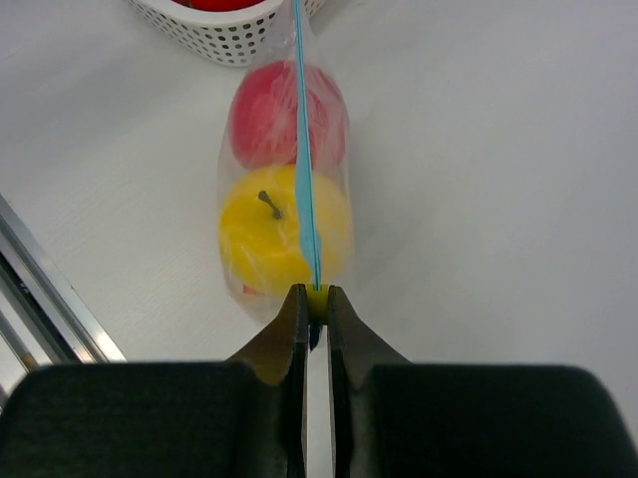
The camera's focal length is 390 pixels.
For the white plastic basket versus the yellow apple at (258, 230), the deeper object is the white plastic basket.
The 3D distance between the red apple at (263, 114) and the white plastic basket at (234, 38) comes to 0.145 m.
